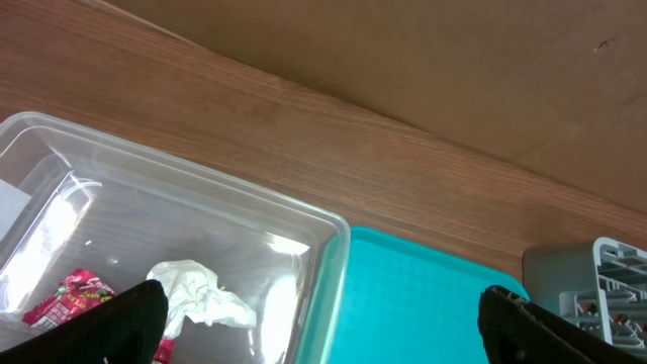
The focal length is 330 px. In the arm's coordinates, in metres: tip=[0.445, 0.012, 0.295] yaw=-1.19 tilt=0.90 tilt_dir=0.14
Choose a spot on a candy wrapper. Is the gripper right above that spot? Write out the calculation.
Candy wrapper: pixel (84, 292)
Going straight down, the gripper lands at: (246, 317)
Error right in the picture ≈ -0.151 m
Error up in the picture ≈ 0.018 m
Picture right, in the arm's axes = (cos(yaw), sin(yaw)) = (cos(-1.19), sin(-1.19)) = (0.372, -0.928)
Picture up, in the arm's axes = (-sin(yaw), cos(yaw)) = (0.928, 0.372)
Move = error right × picture right + error up × picture up = -0.151 × (0.372, -0.928) + 0.018 × (0.928, 0.372) = (-0.039, 0.147) m
Goal = tip + move = (0.445, 0.012) + (-0.039, 0.147) = (0.406, 0.159) m
Distance to move = √((-0.039)² + 0.147²) = 0.152 m
Lined up (within 0.02 m)? 0.152 ≥ 0.02, so no
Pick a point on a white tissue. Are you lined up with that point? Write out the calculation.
White tissue: pixel (209, 304)
Going straight down, the gripper lands at: (246, 317)
Error right in the picture ≈ -0.037 m
Error up in the picture ≈ 0.010 m
Picture right, in the arm's axes = (cos(yaw), sin(yaw)) = (cos(-1.19), sin(-1.19)) = (0.372, -0.928)
Picture up, in the arm's axes = (-sin(yaw), cos(yaw)) = (0.928, 0.372)
Move = error right × picture right + error up × picture up = -0.037 × (0.372, -0.928) + 0.010 × (0.928, 0.372) = (-0.004, 0.038) m
Goal = tip + move = (0.445, 0.012) + (-0.004, 0.038) = (0.441, 0.050) m
Distance to move = √((-0.004)² + 0.038²) = 0.038 m
Lined up (within 0.02 m)? 0.038 ≥ 0.02, so no
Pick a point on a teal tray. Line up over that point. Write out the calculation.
Teal tray: pixel (414, 288)
Going straight down, the gripper lands at: (246, 317)
Error right in the picture ≈ 0.213 m
Error up in the picture ≈ 0.037 m
Picture right, in the arm's axes = (cos(yaw), sin(yaw)) = (cos(-1.19), sin(-1.19)) = (0.372, -0.928)
Picture up, in the arm's axes = (-sin(yaw), cos(yaw)) = (0.928, 0.372)
Move = error right × picture right + error up × picture up = 0.213 × (0.372, -0.928) + 0.037 × (0.928, 0.372) = (0.114, -0.184) m
Goal = tip + move = (0.445, 0.012) + (0.114, -0.184) = (0.559, -0.172) m
Distance to move = √(0.114² + (-0.184)²) = 0.216 m
Lined up before the move (within 0.02 m)? 0.216 ≥ 0.02, so no
